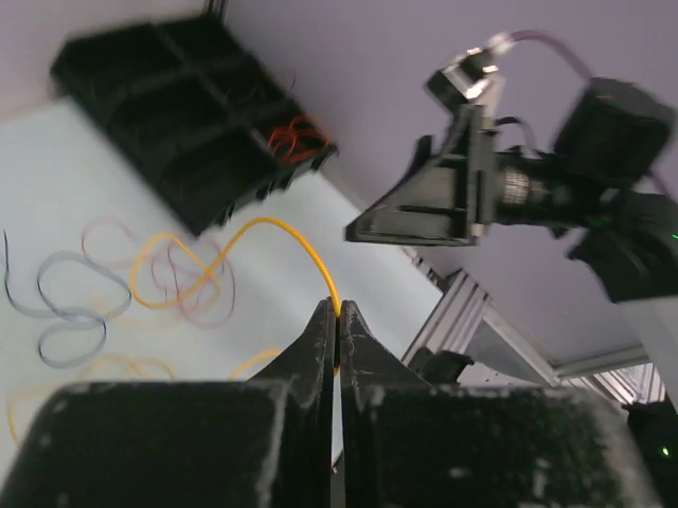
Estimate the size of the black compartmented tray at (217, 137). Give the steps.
Actual span ≈ 36.6 cm
Edges: (123, 27), (269, 193)
Apparent span = sqrt((269 - 123)^2 + (193 - 27)^2) = 221 px
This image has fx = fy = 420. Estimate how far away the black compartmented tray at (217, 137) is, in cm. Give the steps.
Depth = focal length * actual span / apparent span = 420 * 36.6 / 221 = 69.6 cm
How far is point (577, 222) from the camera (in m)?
0.345
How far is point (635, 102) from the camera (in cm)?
28.9
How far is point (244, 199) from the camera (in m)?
0.662
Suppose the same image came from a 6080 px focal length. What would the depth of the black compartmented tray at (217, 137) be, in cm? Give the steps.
Depth = focal length * actual span / apparent span = 6080 * 36.6 / 221 = 1006.9 cm
